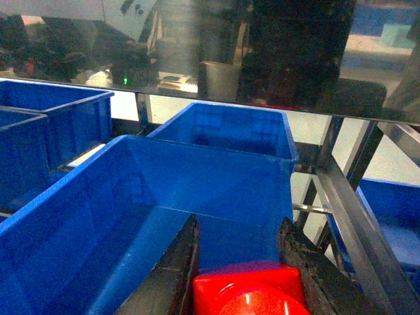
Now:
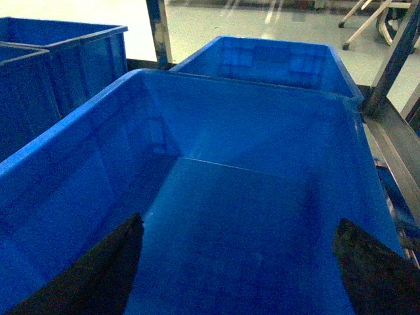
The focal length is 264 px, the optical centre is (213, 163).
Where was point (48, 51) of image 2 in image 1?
[46, 116]
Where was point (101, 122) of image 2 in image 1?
[91, 179]
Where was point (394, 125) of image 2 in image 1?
[337, 178]
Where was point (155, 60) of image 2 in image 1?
[137, 119]
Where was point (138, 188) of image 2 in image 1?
[118, 233]
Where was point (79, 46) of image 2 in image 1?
[72, 110]
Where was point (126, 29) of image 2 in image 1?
[113, 94]
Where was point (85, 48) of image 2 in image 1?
[76, 111]
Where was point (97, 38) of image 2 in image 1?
[87, 103]
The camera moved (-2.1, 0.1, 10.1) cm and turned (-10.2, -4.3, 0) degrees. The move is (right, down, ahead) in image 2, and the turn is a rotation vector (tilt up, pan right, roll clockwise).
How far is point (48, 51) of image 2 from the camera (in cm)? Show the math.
Same point in image 1: (46, 116)
Lens distortion: small
Corrected for the turn = (46, 116) rotated by (10.2, 4.3, 0) degrees = (65, 69)
Shift in y = 69 - 51 = 18 px
Pixels from centre = 69 - 163 = -94 px
Depth = (focal length * move down - pixels from centre * move ahead) / shift = (264 * 0.1 - (-94) * 10.1) / 18 = (26.4 - (-949.4)) / 18 = 975.8 / 18 = 54.2 cm
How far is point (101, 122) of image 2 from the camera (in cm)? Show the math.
Same point in image 1: (91, 179)
Lens distortion: small
Corrected for the turn = (91, 179) rotated by (10.2, 4.3, 0) degrees = (114, 132)
Shift in x = 114 - 101 = 13 px
Pixels from centre = 114 - 213 = -99 px
Depth = (focal length * move right - pixels from centre * move ahead) / shift = (264 * (-2.1) - (-99) * 10.1) / 13 = (-554.4 - (-999.9)) / 13 = 445.5 / 13 = 34.3 cm
